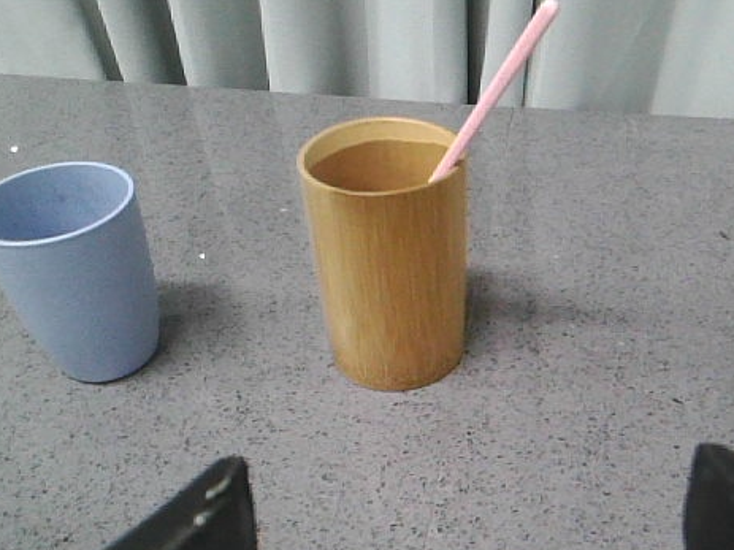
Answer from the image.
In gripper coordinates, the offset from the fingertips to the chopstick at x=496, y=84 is 0.8 centimeters to the right, 3.8 centimeters up and 25.0 centimeters forward.
